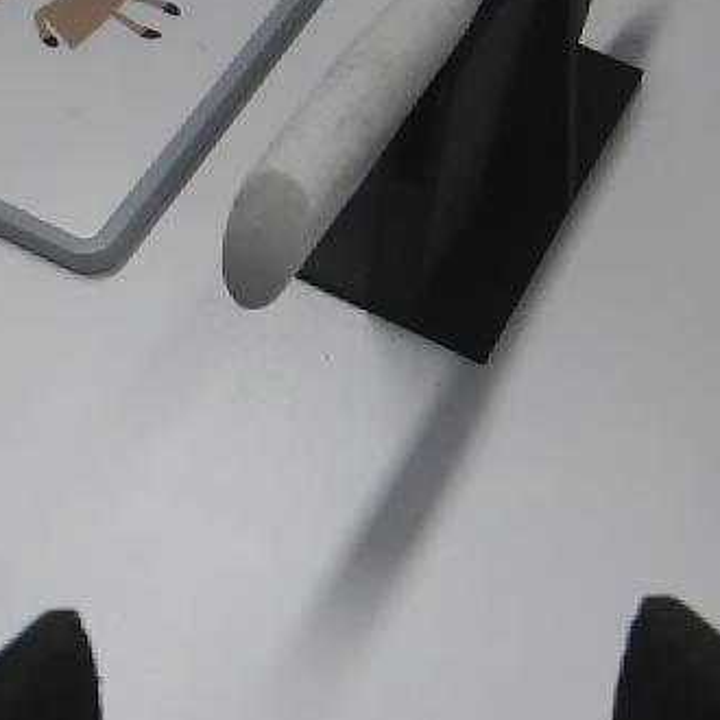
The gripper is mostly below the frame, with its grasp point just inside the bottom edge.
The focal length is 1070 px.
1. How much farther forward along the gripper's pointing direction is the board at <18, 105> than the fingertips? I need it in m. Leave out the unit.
0.325
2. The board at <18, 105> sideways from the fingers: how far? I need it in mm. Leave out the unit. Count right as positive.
-123
